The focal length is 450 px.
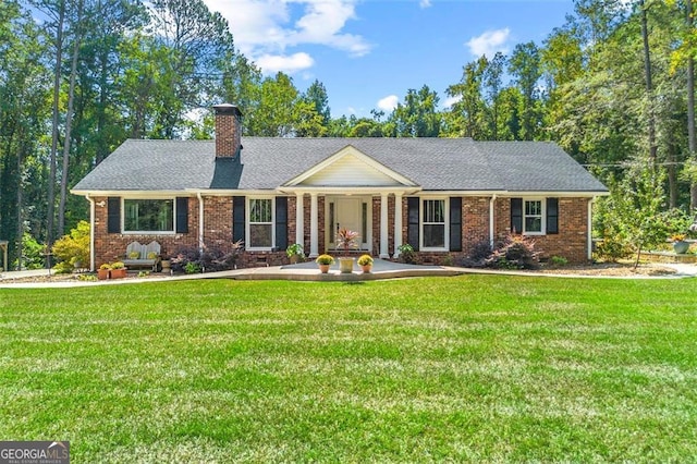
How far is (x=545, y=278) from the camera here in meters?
12.4

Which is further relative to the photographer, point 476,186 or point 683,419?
point 476,186

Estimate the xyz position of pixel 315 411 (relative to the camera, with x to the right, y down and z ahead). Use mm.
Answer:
(-282, 1520, 3818)

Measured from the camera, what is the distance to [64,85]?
2900 cm

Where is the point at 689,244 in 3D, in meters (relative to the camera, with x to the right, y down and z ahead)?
(14.07, 0.52, 18.55)

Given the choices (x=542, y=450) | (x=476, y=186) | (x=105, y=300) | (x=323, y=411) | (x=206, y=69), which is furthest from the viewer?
(x=206, y=69)

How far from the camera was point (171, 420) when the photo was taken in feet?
12.0

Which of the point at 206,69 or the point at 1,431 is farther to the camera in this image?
the point at 206,69

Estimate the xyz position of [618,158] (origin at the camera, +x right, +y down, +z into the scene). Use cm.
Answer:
(1809, -493, 3022)

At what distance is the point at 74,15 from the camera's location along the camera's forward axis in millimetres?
26047

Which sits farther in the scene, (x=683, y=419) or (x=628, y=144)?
(x=628, y=144)

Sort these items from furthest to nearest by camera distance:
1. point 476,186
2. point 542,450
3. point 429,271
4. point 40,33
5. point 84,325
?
1. point 40,33
2. point 476,186
3. point 429,271
4. point 84,325
5. point 542,450

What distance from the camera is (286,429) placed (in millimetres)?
3502

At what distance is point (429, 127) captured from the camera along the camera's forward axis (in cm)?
4678

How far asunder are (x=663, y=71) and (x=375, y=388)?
96.8 ft

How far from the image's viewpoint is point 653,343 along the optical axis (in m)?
5.85

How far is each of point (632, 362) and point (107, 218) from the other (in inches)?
625

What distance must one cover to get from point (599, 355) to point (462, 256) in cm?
1054

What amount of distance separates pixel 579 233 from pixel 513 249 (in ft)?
11.2

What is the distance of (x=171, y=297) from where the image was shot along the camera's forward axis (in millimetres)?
9547

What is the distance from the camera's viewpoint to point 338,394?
417 centimetres

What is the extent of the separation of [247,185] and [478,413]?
13325mm

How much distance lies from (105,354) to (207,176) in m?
11.8
